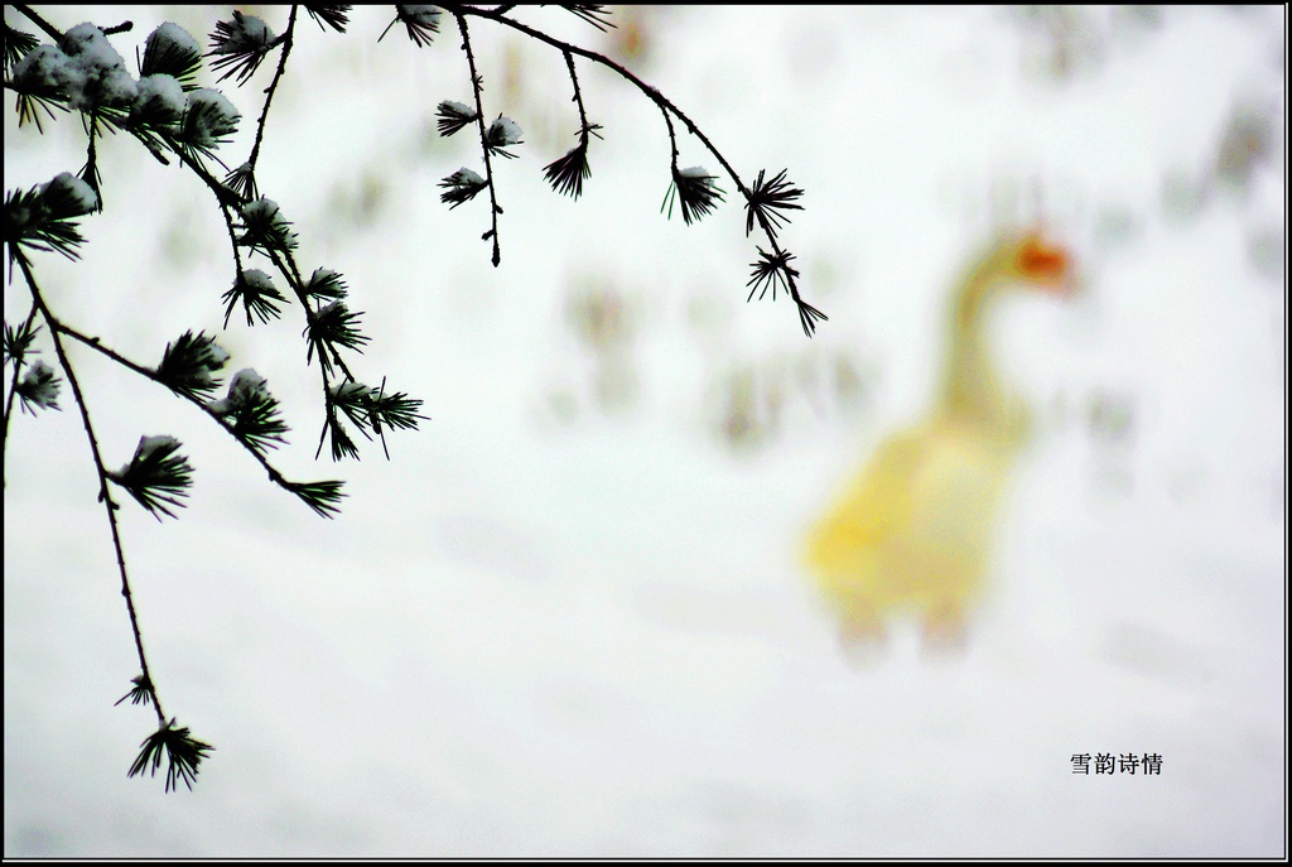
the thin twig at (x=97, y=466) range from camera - 57 centimeters
